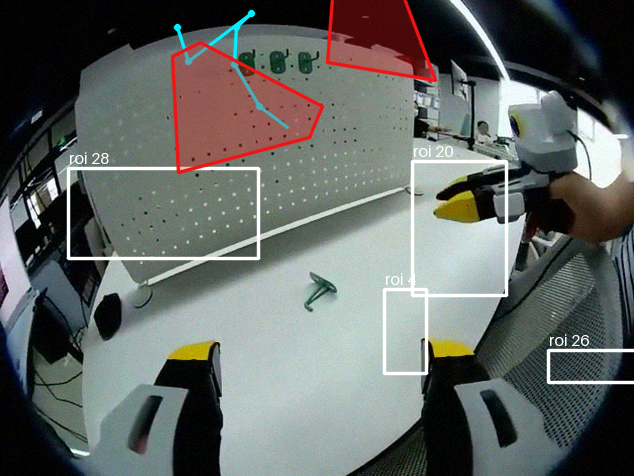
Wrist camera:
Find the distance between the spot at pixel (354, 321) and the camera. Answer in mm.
~232mm
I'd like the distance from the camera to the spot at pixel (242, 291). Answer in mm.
~283mm
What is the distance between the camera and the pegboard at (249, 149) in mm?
~297mm
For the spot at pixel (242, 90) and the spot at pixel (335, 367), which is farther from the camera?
the spot at pixel (242, 90)
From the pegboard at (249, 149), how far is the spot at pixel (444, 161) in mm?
~996mm
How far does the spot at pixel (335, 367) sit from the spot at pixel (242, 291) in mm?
~169mm
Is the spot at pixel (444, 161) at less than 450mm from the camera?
no
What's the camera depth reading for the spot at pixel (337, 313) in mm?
~244mm
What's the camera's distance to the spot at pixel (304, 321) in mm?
~237mm
